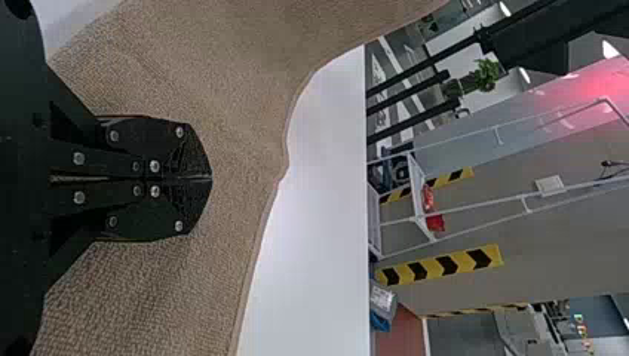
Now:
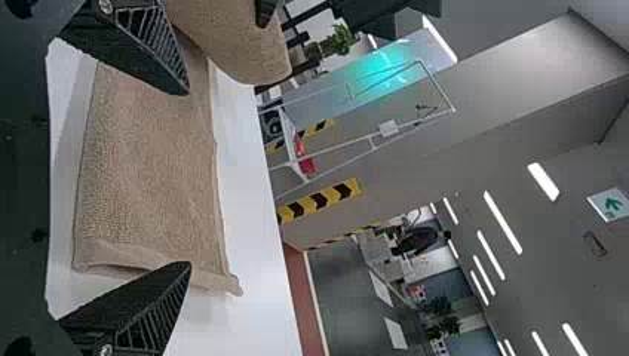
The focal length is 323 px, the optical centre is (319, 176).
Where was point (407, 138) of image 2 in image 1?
[579, 204]
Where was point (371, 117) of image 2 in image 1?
[526, 170]
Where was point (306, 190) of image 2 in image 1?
[432, 250]
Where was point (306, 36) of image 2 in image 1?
[446, 74]
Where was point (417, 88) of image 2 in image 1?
[601, 135]
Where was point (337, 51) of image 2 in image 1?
[480, 87]
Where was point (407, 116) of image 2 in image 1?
[582, 174]
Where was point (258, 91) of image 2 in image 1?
[387, 133]
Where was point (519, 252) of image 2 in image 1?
out of view
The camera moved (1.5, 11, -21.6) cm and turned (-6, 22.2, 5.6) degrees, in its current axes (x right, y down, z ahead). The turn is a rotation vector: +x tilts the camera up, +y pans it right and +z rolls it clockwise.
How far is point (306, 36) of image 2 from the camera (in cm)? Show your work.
In image 1: (446, 74)
Lens distortion: small
With the camera's turn undone = (446, 74) rotated by (6, -22.2, -5.6) degrees = (305, 38)
Parallax in y = 38 - 36 = 2 px, too small to triangulate
Depth ~ 250.8 cm
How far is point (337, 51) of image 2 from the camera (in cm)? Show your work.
In image 1: (480, 87)
Lens distortion: small
With the camera's turn undone = (480, 87) rotated by (6, -22.2, -5.6) degrees = (336, 52)
Parallax in x = 336 - 337 = -1 px, too small to triangulate
Depth ~ 1033.7 cm
